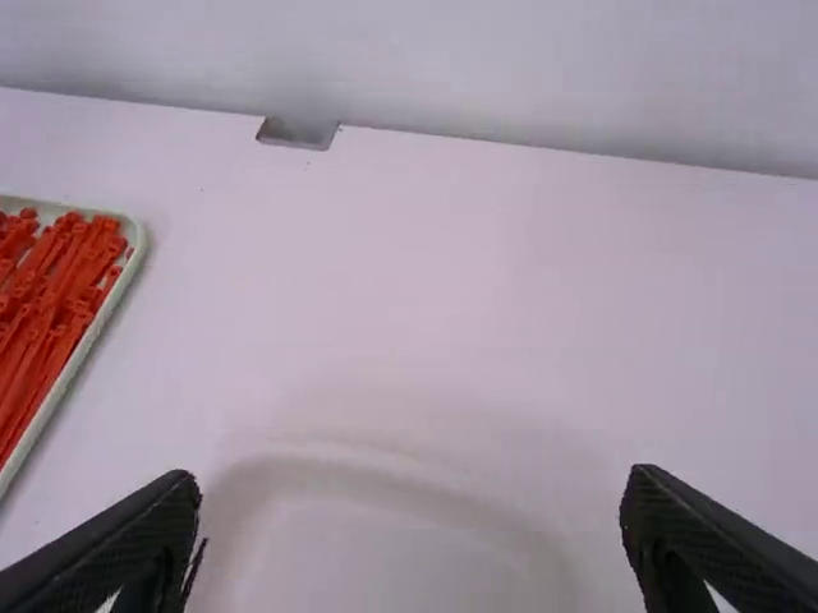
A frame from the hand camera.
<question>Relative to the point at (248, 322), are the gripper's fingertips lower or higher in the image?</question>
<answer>In the image, the gripper's fingertips appear lower than the point at (248, 322).</answer>
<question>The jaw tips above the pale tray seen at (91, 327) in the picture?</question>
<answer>No.</answer>
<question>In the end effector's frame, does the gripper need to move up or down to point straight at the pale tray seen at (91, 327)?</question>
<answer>Go down.</answer>
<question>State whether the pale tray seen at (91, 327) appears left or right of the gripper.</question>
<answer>Looks like left.</answer>
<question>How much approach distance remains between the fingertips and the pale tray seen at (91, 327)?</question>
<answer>I'd say 8.2 in.</answer>
